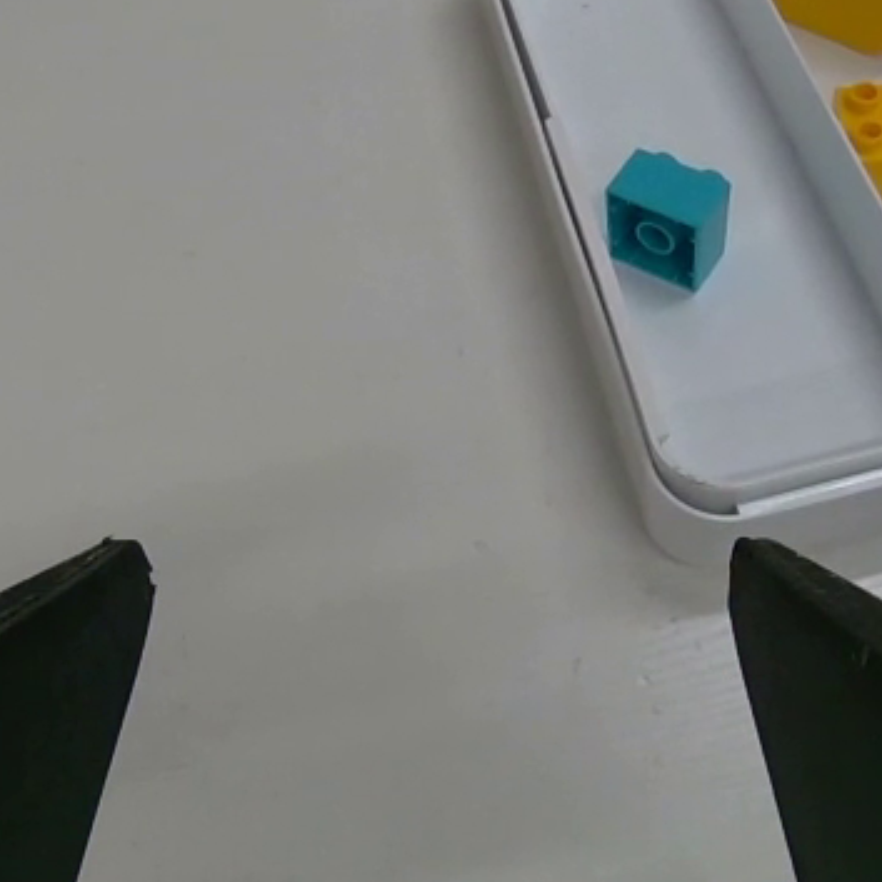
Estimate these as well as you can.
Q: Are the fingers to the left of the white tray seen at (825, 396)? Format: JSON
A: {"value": true}
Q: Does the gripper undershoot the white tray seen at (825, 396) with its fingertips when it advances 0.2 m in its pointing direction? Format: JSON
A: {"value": false}
